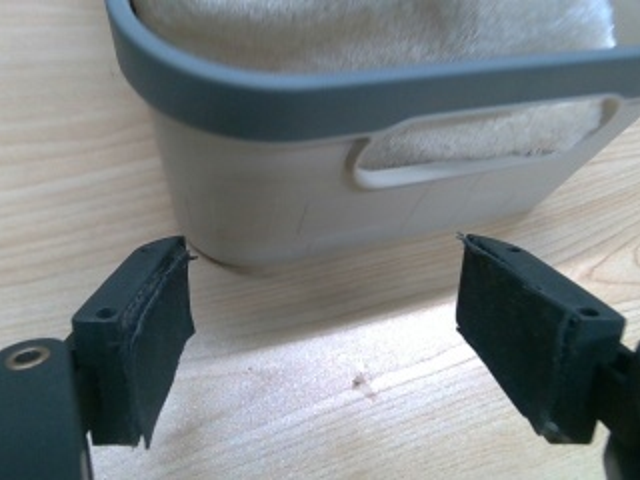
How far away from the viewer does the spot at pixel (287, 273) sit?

17 centimetres

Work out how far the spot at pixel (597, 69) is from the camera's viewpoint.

12 centimetres

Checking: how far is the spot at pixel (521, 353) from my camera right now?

8 centimetres

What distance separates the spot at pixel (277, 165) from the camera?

11 centimetres

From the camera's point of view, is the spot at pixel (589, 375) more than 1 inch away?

yes

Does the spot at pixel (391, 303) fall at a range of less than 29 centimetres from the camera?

yes

